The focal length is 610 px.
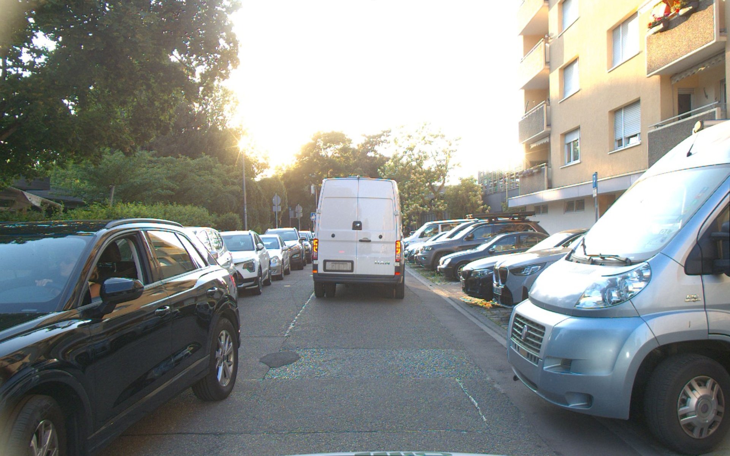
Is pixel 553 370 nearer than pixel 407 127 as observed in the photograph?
Yes

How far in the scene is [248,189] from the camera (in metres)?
46.3

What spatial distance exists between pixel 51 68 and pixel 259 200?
34941 mm

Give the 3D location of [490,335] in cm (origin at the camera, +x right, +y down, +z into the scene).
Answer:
(179, 159, 924)

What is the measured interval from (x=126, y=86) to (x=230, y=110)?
53.4m

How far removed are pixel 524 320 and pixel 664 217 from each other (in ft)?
4.85

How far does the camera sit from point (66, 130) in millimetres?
14894

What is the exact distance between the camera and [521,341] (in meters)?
5.51

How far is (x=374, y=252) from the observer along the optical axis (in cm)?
1296

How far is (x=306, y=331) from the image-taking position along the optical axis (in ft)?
30.8

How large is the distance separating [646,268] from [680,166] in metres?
1.38

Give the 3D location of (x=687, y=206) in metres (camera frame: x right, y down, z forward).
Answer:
(2.38, -0.12, 4.61)

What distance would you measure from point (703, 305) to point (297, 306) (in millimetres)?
8960

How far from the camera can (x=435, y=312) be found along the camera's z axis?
11700 millimetres

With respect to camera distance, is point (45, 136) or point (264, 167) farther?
point (264, 167)

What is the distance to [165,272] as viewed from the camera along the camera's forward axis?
438cm

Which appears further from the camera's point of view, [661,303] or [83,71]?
[83,71]

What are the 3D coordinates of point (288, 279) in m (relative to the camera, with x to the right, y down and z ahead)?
(-2.71, 1.71, 20.03)

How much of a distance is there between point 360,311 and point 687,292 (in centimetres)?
795

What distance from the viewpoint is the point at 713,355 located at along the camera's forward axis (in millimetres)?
4633

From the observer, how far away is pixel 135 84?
15.4 m

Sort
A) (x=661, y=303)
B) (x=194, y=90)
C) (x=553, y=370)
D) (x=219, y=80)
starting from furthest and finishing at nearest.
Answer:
1. (x=219, y=80)
2. (x=194, y=90)
3. (x=553, y=370)
4. (x=661, y=303)

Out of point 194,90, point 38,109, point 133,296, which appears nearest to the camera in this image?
point 133,296
